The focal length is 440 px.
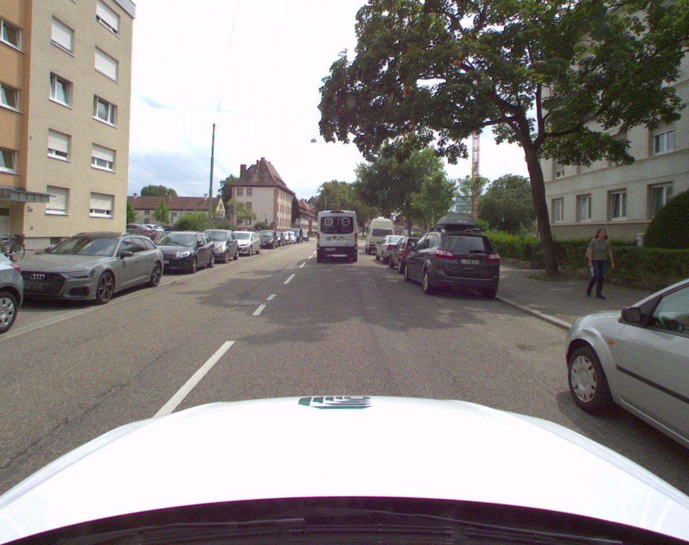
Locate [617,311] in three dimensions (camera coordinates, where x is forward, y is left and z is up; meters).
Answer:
(3.52, -2.10, -0.28)

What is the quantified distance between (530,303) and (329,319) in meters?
5.24

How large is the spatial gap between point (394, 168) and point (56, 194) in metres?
27.5

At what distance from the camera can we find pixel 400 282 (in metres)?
13.6

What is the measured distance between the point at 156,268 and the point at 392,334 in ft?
27.5

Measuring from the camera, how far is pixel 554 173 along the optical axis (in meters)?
31.1

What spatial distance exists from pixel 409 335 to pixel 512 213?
5295cm

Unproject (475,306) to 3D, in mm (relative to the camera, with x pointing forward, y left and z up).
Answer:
(9764, -2807, -698)

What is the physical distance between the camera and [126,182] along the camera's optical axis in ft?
90.6

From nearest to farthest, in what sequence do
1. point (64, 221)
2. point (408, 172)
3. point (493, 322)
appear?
point (493, 322)
point (64, 221)
point (408, 172)

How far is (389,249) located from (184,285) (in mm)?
10721

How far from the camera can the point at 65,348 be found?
5.83 m

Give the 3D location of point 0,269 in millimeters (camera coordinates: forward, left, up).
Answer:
(6498, 5220, 44)

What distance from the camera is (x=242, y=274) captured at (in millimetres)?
15855

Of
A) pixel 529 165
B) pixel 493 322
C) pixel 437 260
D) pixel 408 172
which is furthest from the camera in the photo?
pixel 408 172

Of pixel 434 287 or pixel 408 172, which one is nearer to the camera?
pixel 434 287

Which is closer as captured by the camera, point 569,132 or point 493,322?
point 493,322

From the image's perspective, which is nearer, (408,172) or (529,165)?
(529,165)

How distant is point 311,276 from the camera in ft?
49.6

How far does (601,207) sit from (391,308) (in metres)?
22.2

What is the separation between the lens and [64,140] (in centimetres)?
2170

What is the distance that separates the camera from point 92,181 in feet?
79.0

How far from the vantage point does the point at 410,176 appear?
1635 inches
